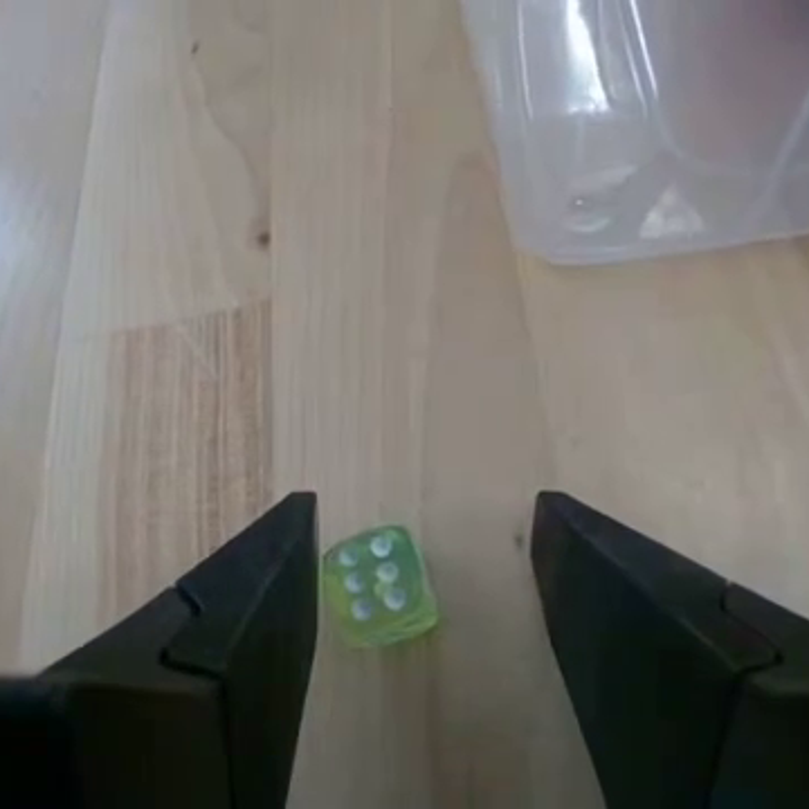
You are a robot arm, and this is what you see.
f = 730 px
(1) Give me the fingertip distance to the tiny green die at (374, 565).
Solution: 0.012 m
